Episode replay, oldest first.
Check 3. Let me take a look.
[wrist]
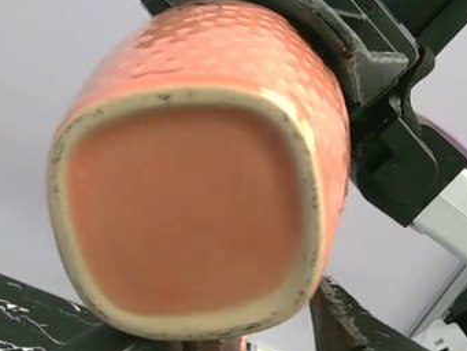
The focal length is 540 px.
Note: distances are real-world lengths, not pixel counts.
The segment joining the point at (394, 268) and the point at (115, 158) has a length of 29.7 inches.
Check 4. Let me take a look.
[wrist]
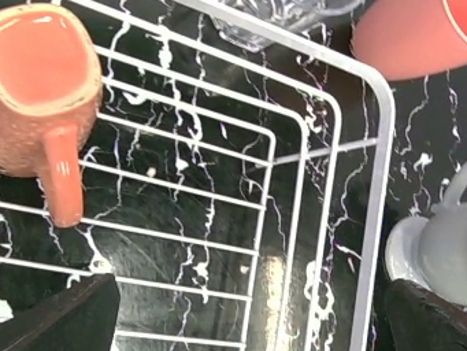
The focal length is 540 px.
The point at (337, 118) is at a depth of 12.4 inches.
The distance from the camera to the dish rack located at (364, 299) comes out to 10.2 inches.
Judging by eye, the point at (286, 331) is 14.6 inches from the camera.
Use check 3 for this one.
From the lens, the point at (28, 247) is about 29.7 inches away.
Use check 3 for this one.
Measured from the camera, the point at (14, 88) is 26.7 inches away.
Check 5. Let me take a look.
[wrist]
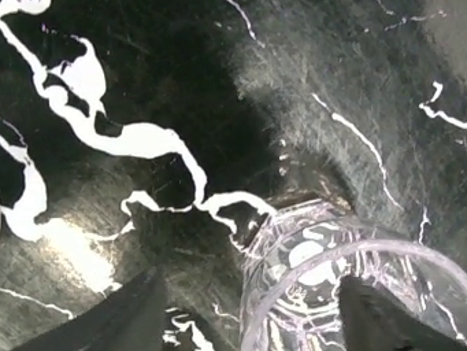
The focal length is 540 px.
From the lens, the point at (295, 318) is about 7.8 inches away.
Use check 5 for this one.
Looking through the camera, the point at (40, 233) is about 7.3 inches away.
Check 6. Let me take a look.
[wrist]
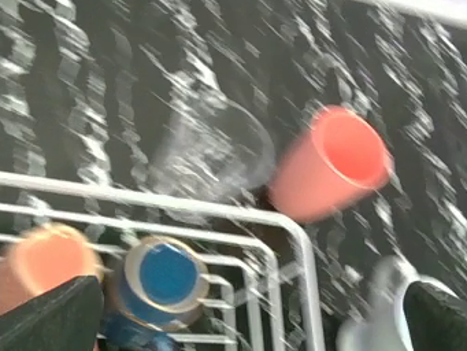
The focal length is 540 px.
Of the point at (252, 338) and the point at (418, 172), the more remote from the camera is the point at (418, 172).
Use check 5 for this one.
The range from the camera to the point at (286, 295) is 7.7 inches.
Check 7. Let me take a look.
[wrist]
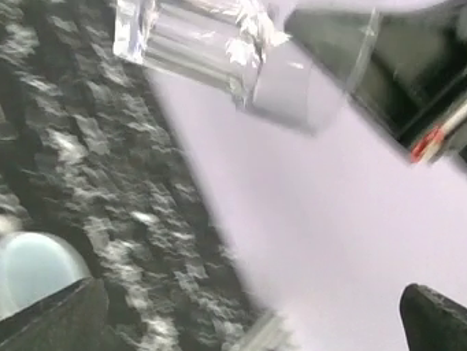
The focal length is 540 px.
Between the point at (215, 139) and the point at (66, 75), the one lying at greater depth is the point at (215, 139).
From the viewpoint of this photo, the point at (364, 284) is 34.0 inches away.
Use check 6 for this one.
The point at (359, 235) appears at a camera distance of 22.5 inches.
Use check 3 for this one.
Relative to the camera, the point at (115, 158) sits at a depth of 3.1 inches.
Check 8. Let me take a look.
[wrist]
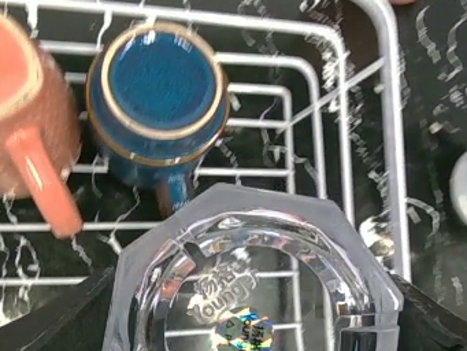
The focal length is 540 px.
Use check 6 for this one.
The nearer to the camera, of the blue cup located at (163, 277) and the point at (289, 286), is the blue cup located at (163, 277).
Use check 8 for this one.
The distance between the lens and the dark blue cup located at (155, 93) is 8.9 inches.
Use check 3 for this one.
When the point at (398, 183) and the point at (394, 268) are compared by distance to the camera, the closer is the point at (398, 183).
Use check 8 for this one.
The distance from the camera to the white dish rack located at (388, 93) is 9.3 inches.
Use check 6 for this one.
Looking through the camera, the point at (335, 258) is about 21.3 inches away.
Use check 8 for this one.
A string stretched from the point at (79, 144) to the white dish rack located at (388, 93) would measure 6.0 inches.
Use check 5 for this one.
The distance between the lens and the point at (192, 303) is 7.7 inches.
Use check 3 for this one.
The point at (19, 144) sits 27.7 inches from the camera.
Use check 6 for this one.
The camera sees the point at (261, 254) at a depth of 19.8 inches.
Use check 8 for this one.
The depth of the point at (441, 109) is 14.7 inches.
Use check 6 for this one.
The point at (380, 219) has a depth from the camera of 23.5 inches.
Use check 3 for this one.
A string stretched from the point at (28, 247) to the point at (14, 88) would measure 8.7 inches.
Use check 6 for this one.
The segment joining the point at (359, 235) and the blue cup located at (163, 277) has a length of 11.6 inches.
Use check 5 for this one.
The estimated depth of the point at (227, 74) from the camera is 7.1 inches.
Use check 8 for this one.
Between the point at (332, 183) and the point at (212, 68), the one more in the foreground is the point at (212, 68).
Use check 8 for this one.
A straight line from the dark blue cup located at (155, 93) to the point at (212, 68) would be 1.1 inches long.
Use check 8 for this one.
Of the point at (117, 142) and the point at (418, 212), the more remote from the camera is the point at (418, 212).
